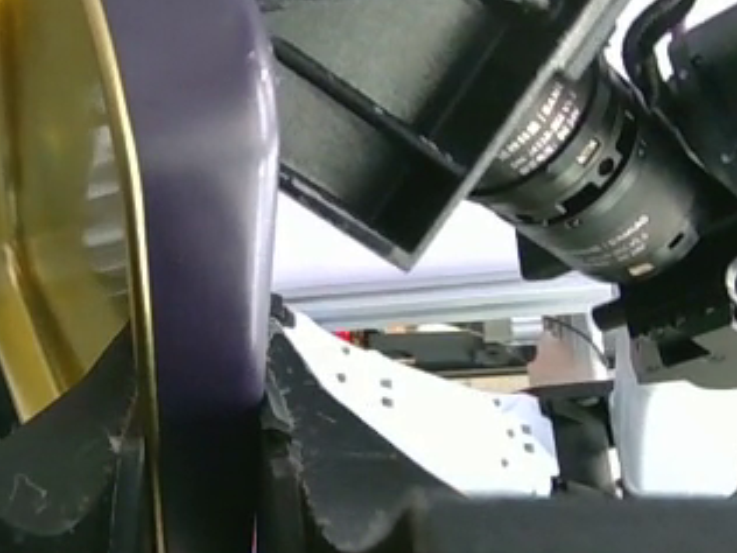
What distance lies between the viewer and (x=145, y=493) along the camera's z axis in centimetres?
10.0

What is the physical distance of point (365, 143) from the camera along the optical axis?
197 millimetres

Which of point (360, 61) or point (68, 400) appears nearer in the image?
point (68, 400)

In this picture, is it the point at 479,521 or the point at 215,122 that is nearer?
the point at 479,521

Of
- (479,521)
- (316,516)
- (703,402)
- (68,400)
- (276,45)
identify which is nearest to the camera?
(479,521)

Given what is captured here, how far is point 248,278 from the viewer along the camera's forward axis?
8.9cm

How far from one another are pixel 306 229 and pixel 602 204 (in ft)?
1.778

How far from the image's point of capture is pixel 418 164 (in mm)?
200

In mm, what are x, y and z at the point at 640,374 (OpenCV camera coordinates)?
(93, 34, 339)

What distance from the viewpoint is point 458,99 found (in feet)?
0.658

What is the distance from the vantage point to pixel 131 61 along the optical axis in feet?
0.242

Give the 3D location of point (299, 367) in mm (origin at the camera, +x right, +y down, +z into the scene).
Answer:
(-9, 12, 118)

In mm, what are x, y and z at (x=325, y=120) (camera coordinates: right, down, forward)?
(-9, -33, 191)

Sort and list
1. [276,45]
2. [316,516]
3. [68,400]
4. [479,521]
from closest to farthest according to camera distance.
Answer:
[479,521]
[316,516]
[68,400]
[276,45]

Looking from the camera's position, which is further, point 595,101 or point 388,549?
point 595,101

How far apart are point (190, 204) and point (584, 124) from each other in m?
0.196

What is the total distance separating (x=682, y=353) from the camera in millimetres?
327

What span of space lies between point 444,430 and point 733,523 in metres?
0.449

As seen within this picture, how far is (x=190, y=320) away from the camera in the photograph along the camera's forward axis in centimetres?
8.7

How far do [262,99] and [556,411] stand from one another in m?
0.491

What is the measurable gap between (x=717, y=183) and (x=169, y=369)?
0.250m

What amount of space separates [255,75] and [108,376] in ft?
0.150

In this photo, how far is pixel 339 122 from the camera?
7.59 inches
